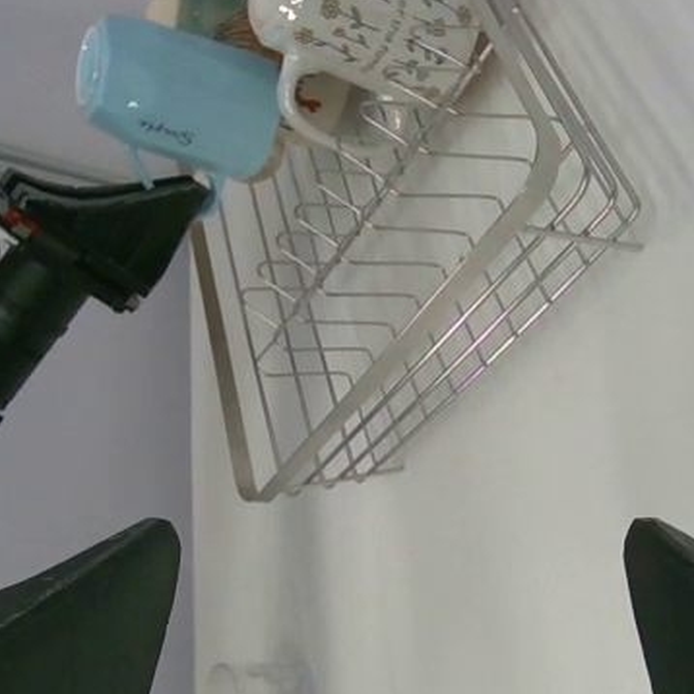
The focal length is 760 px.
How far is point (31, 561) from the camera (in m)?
0.809
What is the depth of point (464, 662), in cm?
48.4
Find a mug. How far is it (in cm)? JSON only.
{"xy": [386, 24], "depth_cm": 44.1}
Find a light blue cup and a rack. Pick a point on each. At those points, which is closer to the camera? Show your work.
Light blue cup: pixel (189, 97), depth ≈ 45.7 cm
Rack: pixel (369, 278), depth ≈ 59.8 cm
Depths: 45.7 < 59.8
Answer: light blue cup
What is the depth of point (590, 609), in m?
0.408
